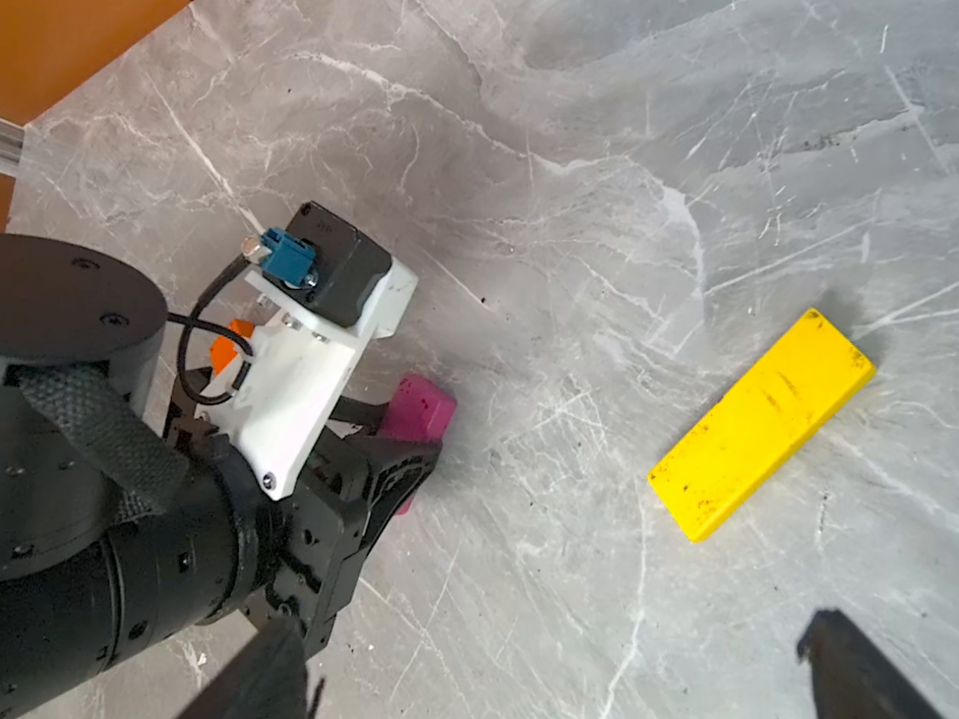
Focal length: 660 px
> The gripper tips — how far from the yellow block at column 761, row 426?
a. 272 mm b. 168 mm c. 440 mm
b. 168 mm
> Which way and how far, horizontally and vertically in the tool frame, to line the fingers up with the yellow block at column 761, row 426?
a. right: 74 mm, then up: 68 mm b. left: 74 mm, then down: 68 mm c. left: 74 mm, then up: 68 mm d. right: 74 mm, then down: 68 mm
d. right: 74 mm, then down: 68 mm
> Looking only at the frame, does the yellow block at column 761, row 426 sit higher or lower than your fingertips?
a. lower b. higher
b. higher
